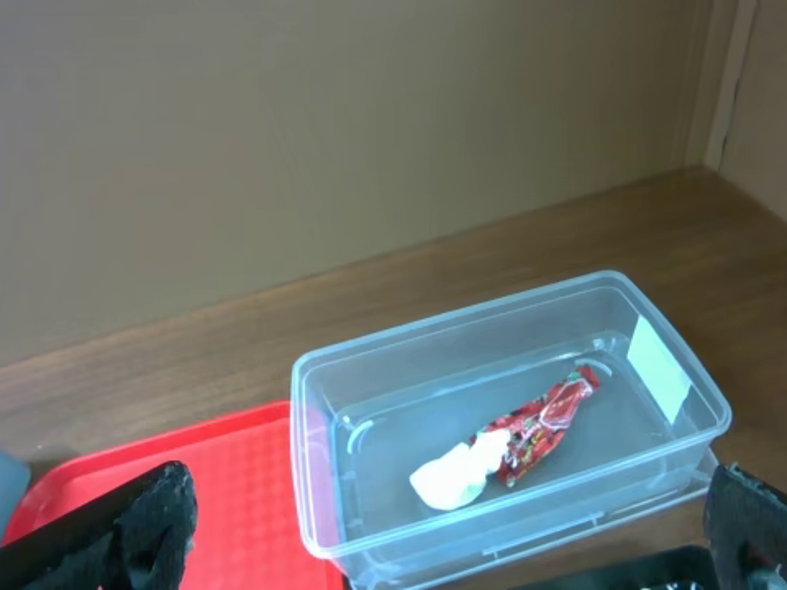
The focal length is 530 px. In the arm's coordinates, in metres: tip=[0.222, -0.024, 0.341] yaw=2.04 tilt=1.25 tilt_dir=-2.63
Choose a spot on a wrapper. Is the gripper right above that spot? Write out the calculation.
Wrapper: at (546, 417)
Going straight down, the gripper lands: below the image
Gap right in the image ≈ 0.049 m
Gap up in the image ≈ 0.233 m
Image right, in the arm's axes = (cos(yaw), sin(yaw)) = (cos(2.04), sin(2.04)) = (-0.452, 0.892)
Image up, in the arm's axes = (-sin(yaw), cos(yaw)) = (-0.892, -0.452)
Move = gap right × image right + gap up × image up = 0.049 × (-0.452, 0.892) + 0.233 × (-0.892, -0.452) = (-0.230, -0.062) m
Goal = tip + move = (0.222, -0.024) + (-0.230, -0.062) = (-0.008, -0.086) m
Distance to move = √((-0.230)² + (-0.062)²) = 0.238 m
Lined up (within 0.02 m)? 0.238 ≥ 0.02, so no
